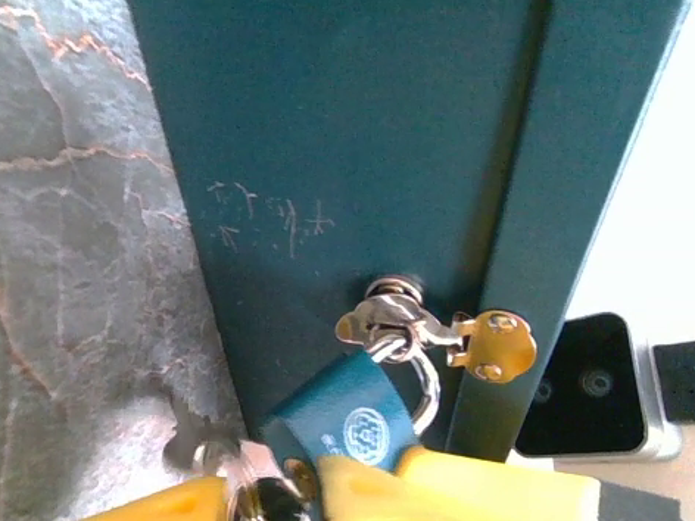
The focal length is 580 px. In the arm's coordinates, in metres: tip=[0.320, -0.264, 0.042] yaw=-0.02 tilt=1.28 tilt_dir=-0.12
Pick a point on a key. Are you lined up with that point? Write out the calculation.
Key: pixel (267, 517)
Going straight down, the gripper lands at: (261, 487)
Error right in the image ≈ -0.001 m
Error up in the image ≈ -0.005 m
Image right, in the arm's axes = (cos(yaw), sin(yaw)) = (cos(-0.02), sin(-0.02)) = (1.000, -0.020)
Image up, in the arm's axes = (-sin(yaw), cos(yaw)) = (0.020, 1.000)
Move = error right * image right + error up * image up = -0.001 * (1.000, -0.020) + (-0.005) * (0.020, 1.000) = (-0.001, -0.005) m
Target = tip + move = (0.320, -0.264) + (-0.001, -0.005) = (0.319, -0.269) m
Distance to move = sqrt((-0.001)^2 + (-0.005)^2) = 0.005 m
Lined up (within 0.02 m)? 0.005 < 0.02, so yes
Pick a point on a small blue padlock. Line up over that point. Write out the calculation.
Small blue padlock: pixel (355, 424)
Going straight down, the gripper lands at: (261, 487)
Error right in the image ≈ 0.016 m
Error up in the image ≈ 0.002 m
Image right, in the arm's axes = (cos(yaw), sin(yaw)) = (cos(-0.02), sin(-0.02)) = (1.000, -0.020)
Image up, in the arm's axes = (-sin(yaw), cos(yaw)) = (0.020, 1.000)
Move = error right * image right + error up * image up = 0.016 * (1.000, -0.020) + 0.002 * (0.020, 1.000) = (0.016, 0.002) m
Target = tip + move = (0.320, -0.264) + (0.016, 0.002) = (0.336, -0.262) m
Distance to move = sqrt(0.016^2 + 0.002^2) = 0.016 m
Already lined up (within 0.02 m)? 0.016 < 0.02, so yes
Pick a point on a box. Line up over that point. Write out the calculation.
Box: pixel (358, 142)
Going straight down, the gripper lands at: (261, 487)
Error right in the image ≈ 0.025 m
Error up in the image ≈ 0.051 m
Image right, in the arm's axes = (cos(yaw), sin(yaw)) = (cos(-0.02), sin(-0.02)) = (1.000, -0.020)
Image up, in the arm's axes = (-sin(yaw), cos(yaw)) = (0.020, 1.000)
Move = error right * image right + error up * image up = 0.025 * (1.000, -0.020) + 0.051 * (0.020, 1.000) = (0.026, 0.050) m
Target = tip + move = (0.320, -0.264) + (0.026, 0.050) = (0.346, -0.214) m
Distance to move = sqrt(0.026^2 + 0.050^2) = 0.056 m
Already lined up (within 0.02 m)? 0.056 >= 0.02, so no
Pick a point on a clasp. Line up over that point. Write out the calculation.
Clasp: pixel (395, 318)
Going straight down, the gripper lands at: (261, 487)
Error right in the image ≈ 0.029 m
Error up in the image ≈ 0.018 m
Image right, in the arm's axes = (cos(yaw), sin(yaw)) = (cos(-0.02), sin(-0.02)) = (1.000, -0.020)
Image up, in the arm's axes = (-sin(yaw), cos(yaw)) = (0.020, 1.000)
Move = error right * image right + error up * image up = 0.029 * (1.000, -0.020) + 0.018 * (0.020, 1.000) = (0.029, 0.017) m
Target = tip + move = (0.320, -0.264) + (0.029, 0.017) = (0.349, -0.247) m
Distance to move = sqrt(0.029^2 + 0.017^2) = 0.034 m
Already lined up (within 0.02 m)? 0.034 >= 0.02, so no
